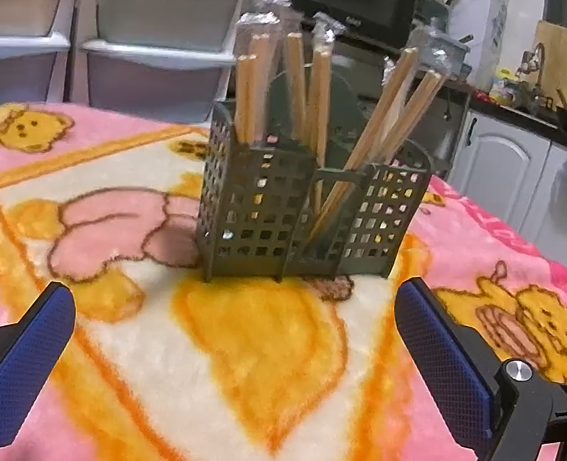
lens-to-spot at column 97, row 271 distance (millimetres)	261
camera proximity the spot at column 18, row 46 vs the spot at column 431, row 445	spot at column 431, row 445
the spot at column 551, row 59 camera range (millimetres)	1592
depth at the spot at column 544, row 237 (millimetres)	1438
